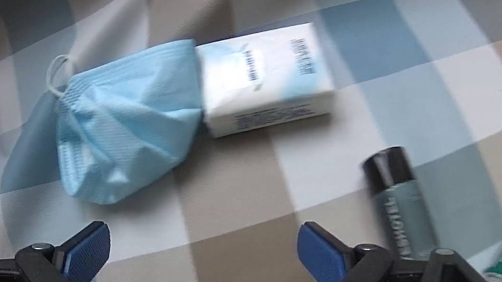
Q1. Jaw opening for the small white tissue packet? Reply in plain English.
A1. The true width of the small white tissue packet is 2.8 inches.

